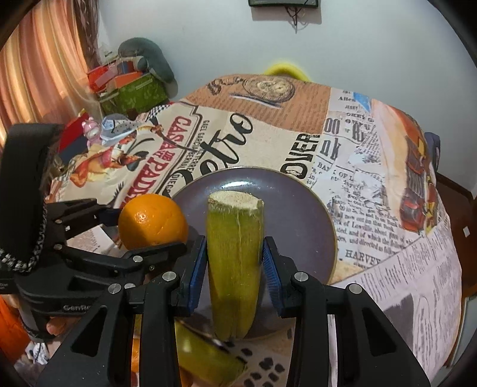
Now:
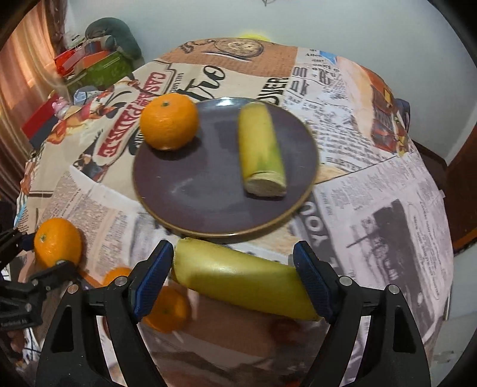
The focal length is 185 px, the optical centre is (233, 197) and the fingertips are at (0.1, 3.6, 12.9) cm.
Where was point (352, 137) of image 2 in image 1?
[379, 218]
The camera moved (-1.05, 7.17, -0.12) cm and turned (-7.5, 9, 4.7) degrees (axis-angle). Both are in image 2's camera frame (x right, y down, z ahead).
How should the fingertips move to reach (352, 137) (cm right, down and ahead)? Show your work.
Match in image 1: (379, 218)
Lens distortion: too large to triangulate
Depth ≈ 20.9 cm
Right of the camera ≈ 16.6 cm
Down from the camera ≈ -8.4 cm
Offset = (right, down, depth) - fingertips = (16.6, -8.4, 20.9) - (0.1, 3.6, 12.9) = (16.5, -12.0, 8.0) cm
Would closing now pinch that exact spot? no
